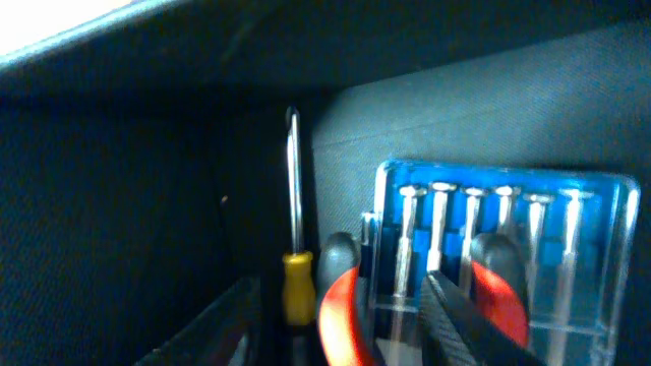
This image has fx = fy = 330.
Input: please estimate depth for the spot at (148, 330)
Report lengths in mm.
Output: 86 mm.
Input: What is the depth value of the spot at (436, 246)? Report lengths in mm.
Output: 110 mm.
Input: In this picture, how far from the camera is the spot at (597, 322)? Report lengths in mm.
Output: 106 mm.
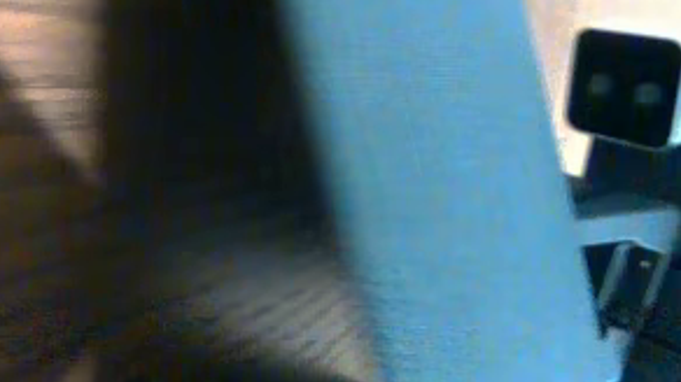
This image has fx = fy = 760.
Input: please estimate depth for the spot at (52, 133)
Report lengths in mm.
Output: 86 mm.
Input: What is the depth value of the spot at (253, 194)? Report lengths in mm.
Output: 149 mm.
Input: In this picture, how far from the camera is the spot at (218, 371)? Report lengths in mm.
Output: 152 mm.
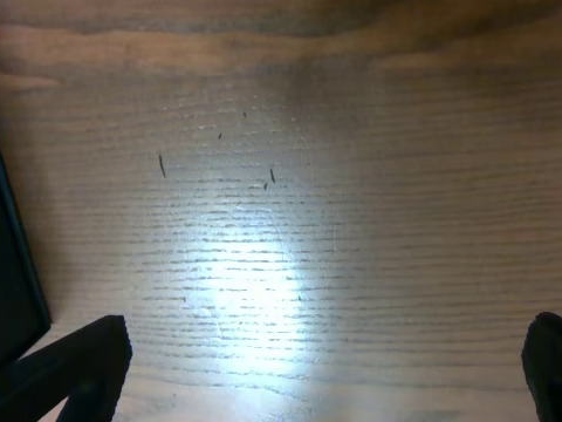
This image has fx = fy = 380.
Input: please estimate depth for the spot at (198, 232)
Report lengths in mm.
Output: 190 mm.
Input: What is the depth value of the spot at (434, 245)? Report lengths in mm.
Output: 174 mm.
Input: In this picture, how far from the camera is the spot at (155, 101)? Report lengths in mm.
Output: 171 mm.
